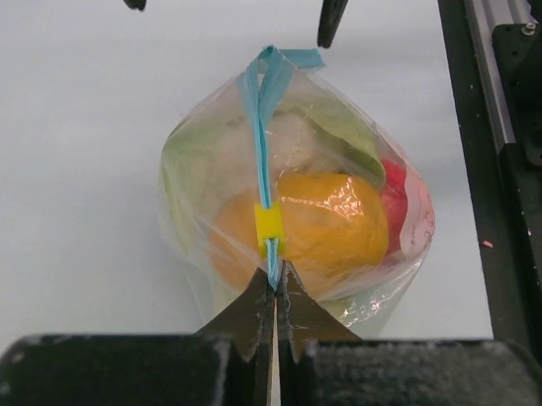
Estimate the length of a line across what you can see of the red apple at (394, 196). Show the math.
Physical size: about 4.7 cm
Opposite edges: (392, 161), (398, 248)
Size in pixels = sqrt((398 - 392)^2 + (248 - 161)^2) = 87 px
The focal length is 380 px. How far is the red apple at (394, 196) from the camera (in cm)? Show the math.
Depth = focal length * physical size / size in pixels = 380 * 4.7 / 87 = 20.5 cm
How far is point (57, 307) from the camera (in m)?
0.34
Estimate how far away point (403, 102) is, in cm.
41.6
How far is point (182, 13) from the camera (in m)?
0.53
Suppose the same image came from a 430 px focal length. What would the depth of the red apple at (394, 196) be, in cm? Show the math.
Depth = focal length * physical size / size in pixels = 430 * 4.7 / 87 = 23.2 cm
